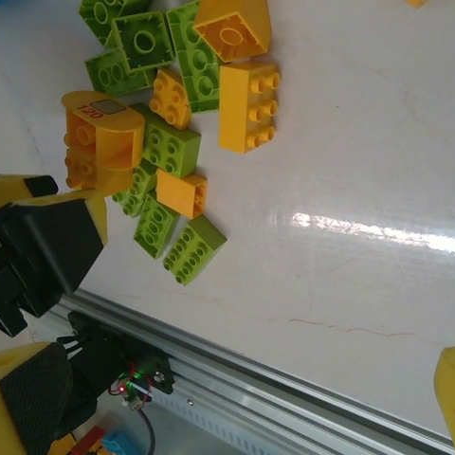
For the orange lego at column 248, row 82 and the orange-yellow brick at column 183, row 194, the object farther from the fingertips of the gripper is the orange-yellow brick.
The correct sideways move for the gripper to line up with the lime green brick at column 200, row 241 is to the left.
Looking at the image, the orange lego at column 248, row 82 is positioned relative to the lime green brick at column 200, row 241 in this vertical direction: up.
